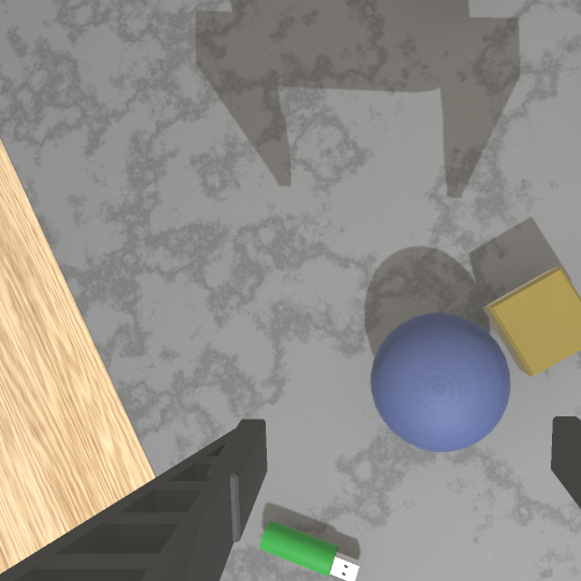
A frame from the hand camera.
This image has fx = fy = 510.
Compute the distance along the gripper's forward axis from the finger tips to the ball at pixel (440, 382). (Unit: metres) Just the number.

0.060

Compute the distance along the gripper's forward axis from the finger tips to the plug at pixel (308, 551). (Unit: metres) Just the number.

0.096

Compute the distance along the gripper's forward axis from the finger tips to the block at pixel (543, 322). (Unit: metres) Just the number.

0.082

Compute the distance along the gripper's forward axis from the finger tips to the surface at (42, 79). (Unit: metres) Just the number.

0.173

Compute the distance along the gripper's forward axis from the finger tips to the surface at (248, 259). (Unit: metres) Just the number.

0.138

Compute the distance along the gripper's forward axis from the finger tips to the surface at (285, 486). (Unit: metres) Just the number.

0.115

